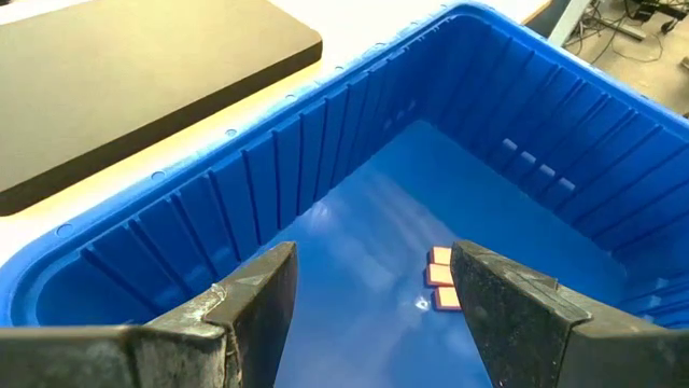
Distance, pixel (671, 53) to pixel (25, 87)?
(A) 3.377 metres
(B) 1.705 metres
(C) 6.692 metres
A
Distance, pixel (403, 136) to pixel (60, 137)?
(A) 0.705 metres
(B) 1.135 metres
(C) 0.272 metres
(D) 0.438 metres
D
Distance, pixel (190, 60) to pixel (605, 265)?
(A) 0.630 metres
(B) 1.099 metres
A
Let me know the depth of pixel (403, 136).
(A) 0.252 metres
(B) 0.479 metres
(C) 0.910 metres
B
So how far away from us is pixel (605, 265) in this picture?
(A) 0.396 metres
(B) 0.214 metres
A
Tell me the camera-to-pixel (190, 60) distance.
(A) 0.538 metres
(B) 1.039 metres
A
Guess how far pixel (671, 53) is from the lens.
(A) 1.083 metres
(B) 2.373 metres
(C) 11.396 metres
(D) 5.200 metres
B
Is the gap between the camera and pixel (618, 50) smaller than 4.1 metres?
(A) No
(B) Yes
B
